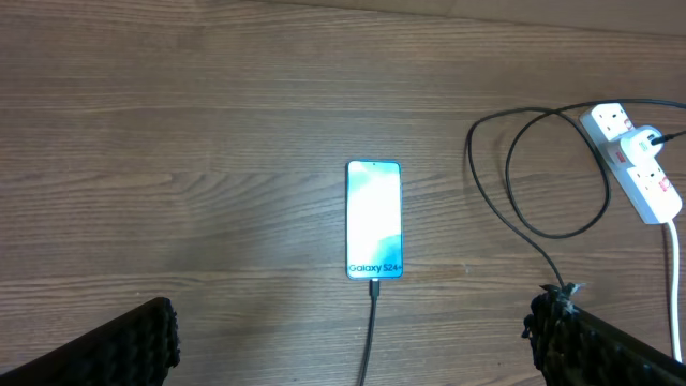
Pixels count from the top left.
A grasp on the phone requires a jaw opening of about 3 inches.
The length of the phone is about 6 inches.
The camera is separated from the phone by 19 inches.
